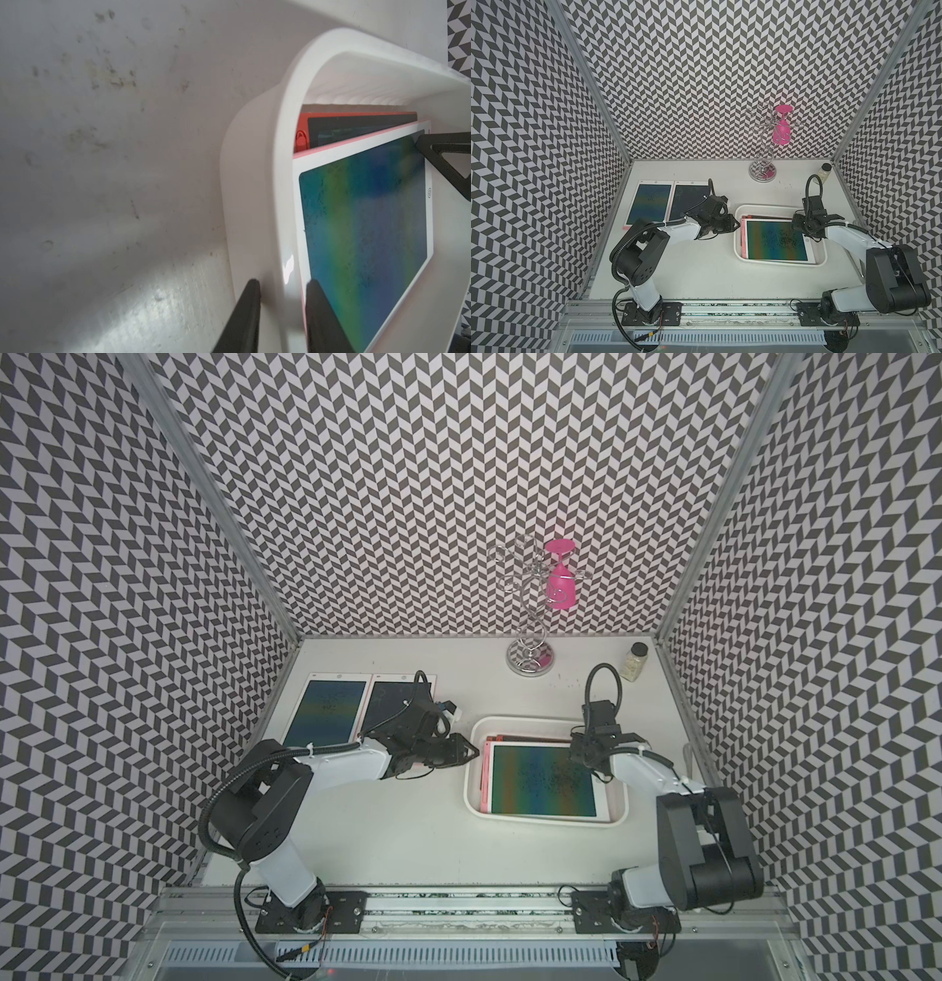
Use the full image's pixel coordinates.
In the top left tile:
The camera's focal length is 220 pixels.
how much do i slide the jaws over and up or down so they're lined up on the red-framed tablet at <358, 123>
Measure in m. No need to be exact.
0.07 right; 0.04 up
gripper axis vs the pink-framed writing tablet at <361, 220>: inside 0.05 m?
No.
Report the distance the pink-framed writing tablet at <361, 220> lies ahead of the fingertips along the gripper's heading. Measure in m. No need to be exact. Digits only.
0.07
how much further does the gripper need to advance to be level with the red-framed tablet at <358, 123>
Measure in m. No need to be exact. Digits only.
0.10
